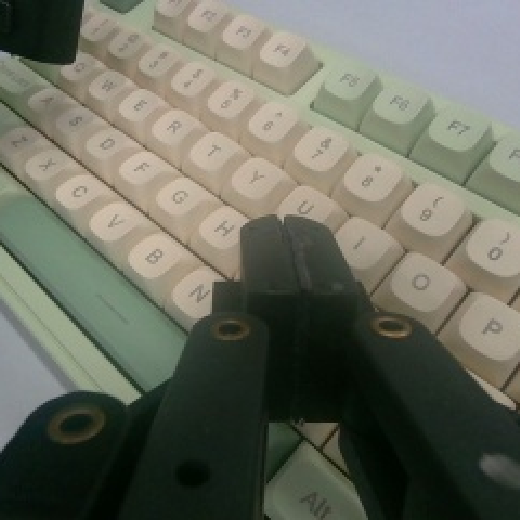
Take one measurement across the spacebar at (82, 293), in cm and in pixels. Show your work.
True size ≈ 1.8 cm
Edges: (65, 311), (111, 265)
Size in pixels = √((111 - 65)² + (311 - 265)²) = 65 px
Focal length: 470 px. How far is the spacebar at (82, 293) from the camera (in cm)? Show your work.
Distance from the camera = focal length · true size / size in pixels = 470 · 1.8 / 65 = 13.0 cm
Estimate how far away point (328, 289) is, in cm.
7.3
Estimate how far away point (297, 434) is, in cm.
10.7
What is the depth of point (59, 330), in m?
0.13
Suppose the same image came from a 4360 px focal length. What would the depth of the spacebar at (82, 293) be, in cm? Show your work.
Distance from the camera = focal length · true size / size in pixels = 4360 · 1.8 / 65 = 120.7 cm
